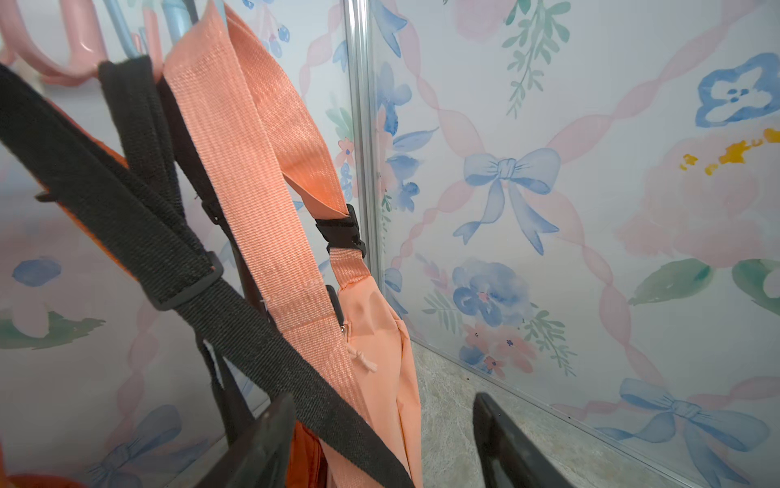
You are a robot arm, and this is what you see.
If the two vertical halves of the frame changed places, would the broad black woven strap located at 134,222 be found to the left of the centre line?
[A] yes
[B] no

B

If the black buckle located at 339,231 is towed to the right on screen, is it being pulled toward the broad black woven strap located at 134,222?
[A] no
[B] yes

A

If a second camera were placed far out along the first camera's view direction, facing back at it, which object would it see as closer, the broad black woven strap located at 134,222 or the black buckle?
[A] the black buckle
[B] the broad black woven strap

A

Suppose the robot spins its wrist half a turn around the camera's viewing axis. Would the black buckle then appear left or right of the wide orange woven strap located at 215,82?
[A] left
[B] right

A

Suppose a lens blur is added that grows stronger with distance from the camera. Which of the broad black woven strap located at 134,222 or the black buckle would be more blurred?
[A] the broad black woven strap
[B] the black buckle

B

